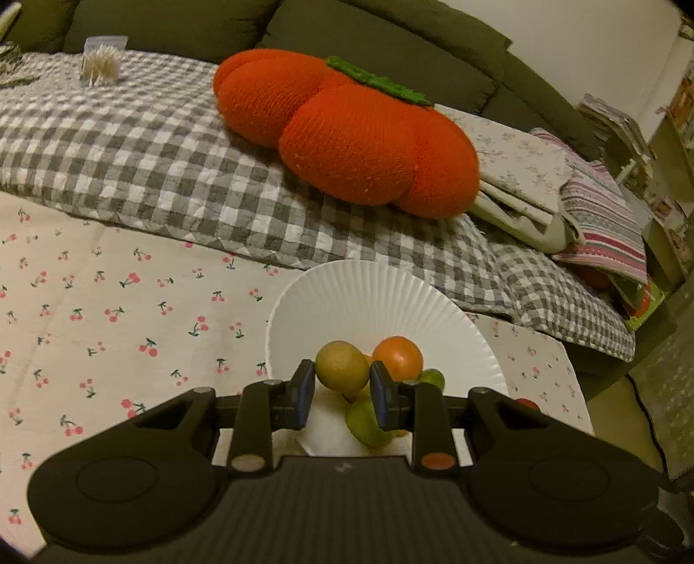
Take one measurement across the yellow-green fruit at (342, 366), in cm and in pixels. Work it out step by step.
Real size ≈ 2.4 cm
Opposite edges: (326, 387), (357, 348)
Size in the image = √((357 − 326)² + (387 − 348)²) = 50 px
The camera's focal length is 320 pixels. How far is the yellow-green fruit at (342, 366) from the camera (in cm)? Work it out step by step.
Distance from the camera = focal length × real size ÷ size in the image = 320 × 2.4 ÷ 50 = 15.4 cm
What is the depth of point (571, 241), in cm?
50.4
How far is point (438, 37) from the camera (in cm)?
59.1
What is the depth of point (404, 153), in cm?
28.0
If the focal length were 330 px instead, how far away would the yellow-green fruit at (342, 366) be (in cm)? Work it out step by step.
Distance from the camera = focal length × real size ÷ size in the image = 330 × 2.4 ÷ 50 = 15.8 cm
